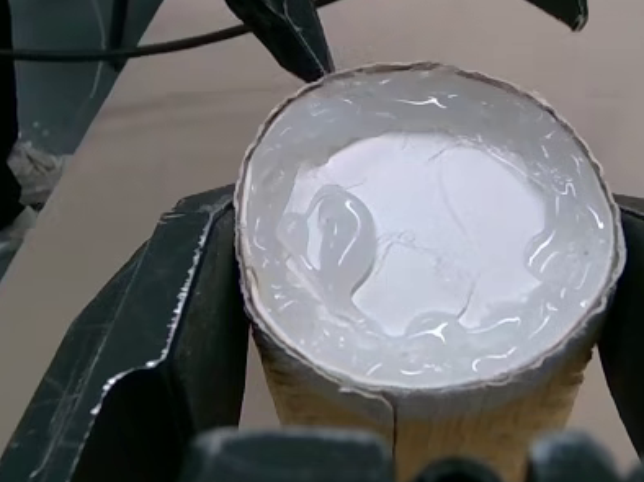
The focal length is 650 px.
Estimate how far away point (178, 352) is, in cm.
6.2
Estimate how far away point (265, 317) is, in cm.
7.7
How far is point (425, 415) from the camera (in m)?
0.074
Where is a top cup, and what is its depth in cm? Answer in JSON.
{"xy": [429, 213], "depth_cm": 9.2}
